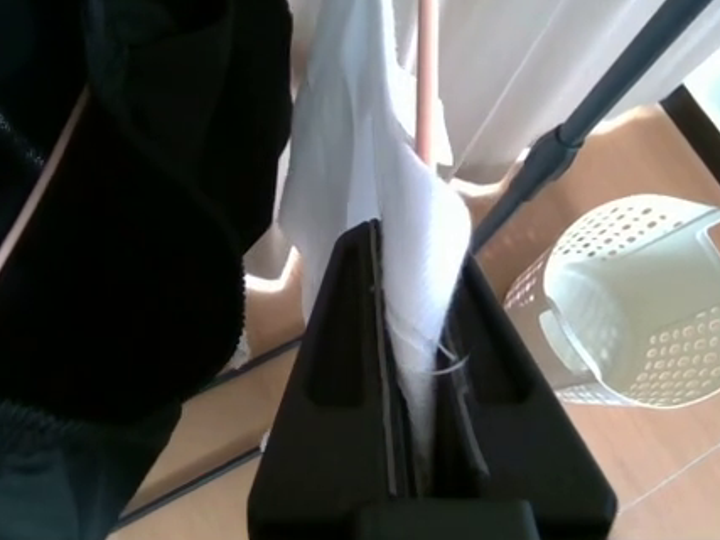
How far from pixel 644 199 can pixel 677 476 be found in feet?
2.005

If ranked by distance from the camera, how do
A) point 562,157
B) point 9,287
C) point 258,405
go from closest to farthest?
point 9,287
point 562,157
point 258,405

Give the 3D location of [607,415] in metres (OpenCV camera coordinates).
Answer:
(0.549, 0.322, 1.215)

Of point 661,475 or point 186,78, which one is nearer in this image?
point 186,78

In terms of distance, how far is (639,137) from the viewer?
1410 millimetres

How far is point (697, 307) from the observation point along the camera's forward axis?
1.081m

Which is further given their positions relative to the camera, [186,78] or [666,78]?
[666,78]

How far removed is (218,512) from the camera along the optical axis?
1066 mm

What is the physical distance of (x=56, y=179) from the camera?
218 mm

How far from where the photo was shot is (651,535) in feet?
3.734

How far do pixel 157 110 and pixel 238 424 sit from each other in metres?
0.974

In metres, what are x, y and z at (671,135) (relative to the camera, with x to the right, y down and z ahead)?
(0.818, -0.353, 1.427)

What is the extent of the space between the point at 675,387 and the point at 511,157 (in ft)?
1.843

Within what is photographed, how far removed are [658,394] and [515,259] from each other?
404mm

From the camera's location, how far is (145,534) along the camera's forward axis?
103.8 cm

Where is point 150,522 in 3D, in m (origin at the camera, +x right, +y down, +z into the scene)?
(-0.400, 0.482, 1.045)

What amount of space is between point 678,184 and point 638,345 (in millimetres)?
454

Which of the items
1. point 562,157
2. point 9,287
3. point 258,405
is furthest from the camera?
point 258,405

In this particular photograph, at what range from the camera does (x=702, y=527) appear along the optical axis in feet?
3.759

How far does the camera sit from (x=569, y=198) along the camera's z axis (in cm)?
133.1

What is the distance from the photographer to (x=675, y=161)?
4.587ft

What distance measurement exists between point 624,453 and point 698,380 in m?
0.283

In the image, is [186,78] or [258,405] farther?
[258,405]
